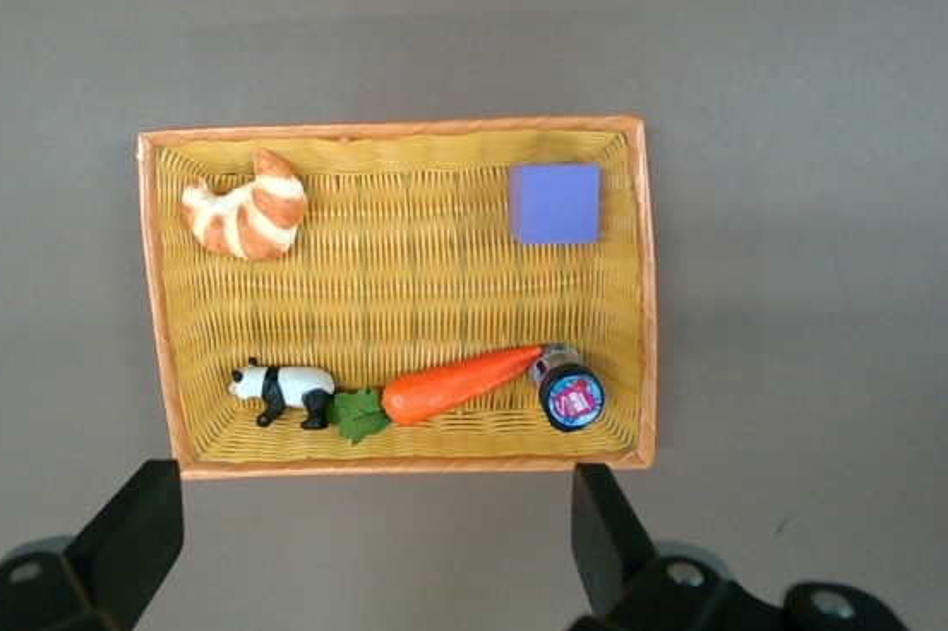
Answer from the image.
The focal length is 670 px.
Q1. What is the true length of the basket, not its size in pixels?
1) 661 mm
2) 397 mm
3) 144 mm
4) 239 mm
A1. 2) 397 mm

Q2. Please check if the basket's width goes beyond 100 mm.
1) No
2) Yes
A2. 2) Yes

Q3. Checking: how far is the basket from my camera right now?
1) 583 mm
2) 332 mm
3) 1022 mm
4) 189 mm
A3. 1) 583 mm

